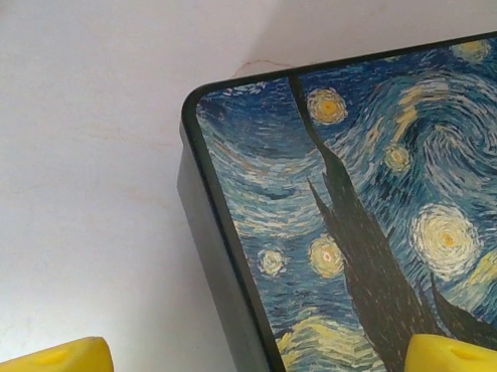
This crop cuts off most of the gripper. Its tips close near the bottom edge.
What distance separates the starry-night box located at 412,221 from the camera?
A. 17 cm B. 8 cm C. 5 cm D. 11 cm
A

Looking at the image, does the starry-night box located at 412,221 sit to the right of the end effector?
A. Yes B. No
A

